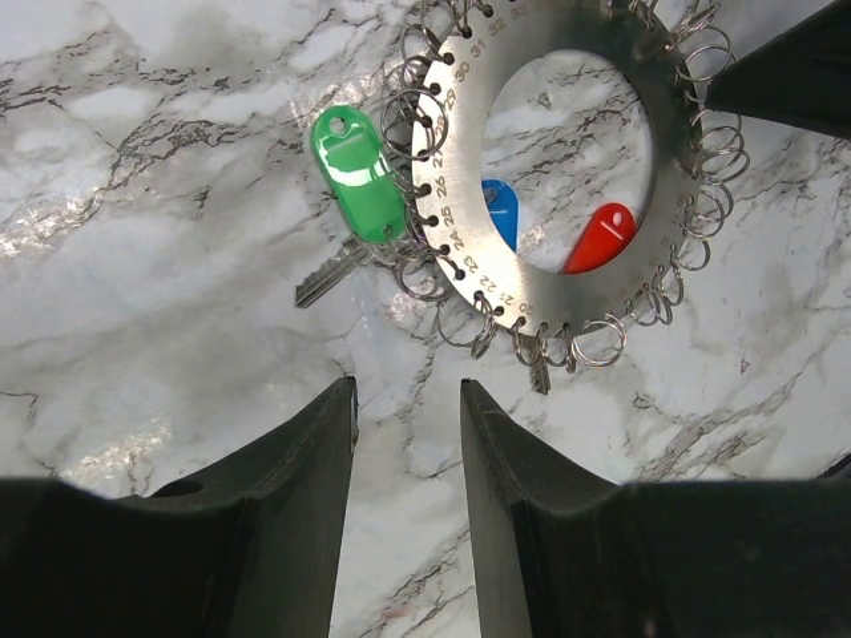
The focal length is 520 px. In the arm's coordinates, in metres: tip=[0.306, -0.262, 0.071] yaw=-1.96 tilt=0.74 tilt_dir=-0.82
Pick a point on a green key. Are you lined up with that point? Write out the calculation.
Green key: at (347, 145)
Where the gripper would land, going straight down: (360, 345)
Offset right in the picture ≈ -0.004 m
Offset up in the picture ≈ 0.073 m
Picture right, in the arm's axes = (cos(yaw), sin(yaw)) = (cos(-1.96), sin(-1.96)) = (-0.379, -0.925)
Picture up, in the arm's axes = (-sin(yaw), cos(yaw)) = (0.925, -0.379)
Move = offset right * picture right + offset up * picture up = -0.004 * (-0.379, -0.925) + 0.073 * (0.925, -0.379) = (0.069, -0.024) m
Target = tip + move = (0.306, -0.262) + (0.069, -0.024) = (0.375, -0.286) m
Length of the move = sqrt(0.069^2 + (-0.024)^2) = 0.073 m
Lined up (within 0.02 m)? 0.073 >= 0.02, so no
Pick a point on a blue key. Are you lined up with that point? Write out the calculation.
Blue key: at (500, 200)
Where the gripper would land, going straight down: (360, 345)
Offset right in the picture ≈ 0.054 m
Offset up in the picture ≈ 0.055 m
Picture right, in the arm's axes = (cos(yaw), sin(yaw)) = (cos(-1.96), sin(-1.96)) = (-0.379, -0.925)
Picture up, in the arm's axes = (-sin(yaw), cos(yaw)) = (0.925, -0.379)
Move = offset right * picture right + offset up * picture up = 0.054 * (-0.379, -0.925) + 0.055 * (0.925, -0.379) = (0.030, -0.071) m
Target = tip + move = (0.306, -0.262) + (0.030, -0.071) = (0.336, -0.333) m
Length of the move = sqrt(0.030^2 + (-0.071)^2) = 0.077 m
Lined up (within 0.02 m)? 0.077 >= 0.02, so no
